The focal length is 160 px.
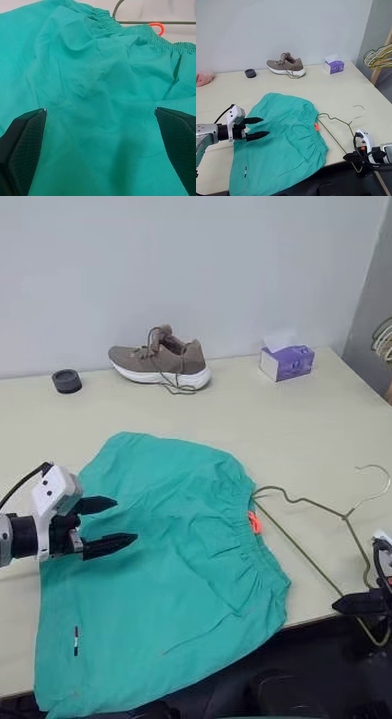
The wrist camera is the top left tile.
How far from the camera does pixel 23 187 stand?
65 millimetres

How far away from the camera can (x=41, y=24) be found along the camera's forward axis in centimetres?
22.5

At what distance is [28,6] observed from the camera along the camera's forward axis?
251 millimetres

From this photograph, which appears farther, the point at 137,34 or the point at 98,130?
the point at 137,34

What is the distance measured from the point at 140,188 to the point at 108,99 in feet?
0.285

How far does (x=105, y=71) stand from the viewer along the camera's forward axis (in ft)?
0.611

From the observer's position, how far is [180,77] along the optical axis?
0.199m

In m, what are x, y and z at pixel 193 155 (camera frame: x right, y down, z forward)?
(0.041, 0.025, 0.070)

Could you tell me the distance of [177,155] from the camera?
0.083m

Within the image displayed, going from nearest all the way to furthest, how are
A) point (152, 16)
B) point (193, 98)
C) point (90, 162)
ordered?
1. point (90, 162)
2. point (193, 98)
3. point (152, 16)

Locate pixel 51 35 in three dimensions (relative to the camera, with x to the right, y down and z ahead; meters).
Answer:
(-0.061, -0.082, 0.206)

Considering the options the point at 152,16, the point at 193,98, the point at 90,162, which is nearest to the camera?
the point at 90,162

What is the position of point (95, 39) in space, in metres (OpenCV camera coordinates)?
(-0.004, -0.079, 0.218)

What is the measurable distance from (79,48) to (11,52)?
8.9cm

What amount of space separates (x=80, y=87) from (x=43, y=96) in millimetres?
40

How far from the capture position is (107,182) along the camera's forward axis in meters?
0.126

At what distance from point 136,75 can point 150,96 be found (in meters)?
0.030

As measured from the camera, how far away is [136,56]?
0.209 meters

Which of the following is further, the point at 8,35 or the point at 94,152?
the point at 8,35

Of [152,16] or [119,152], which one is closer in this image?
[119,152]

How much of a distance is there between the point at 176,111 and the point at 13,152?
0.273ft

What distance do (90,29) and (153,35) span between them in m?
0.093

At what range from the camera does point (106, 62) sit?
0.189 meters
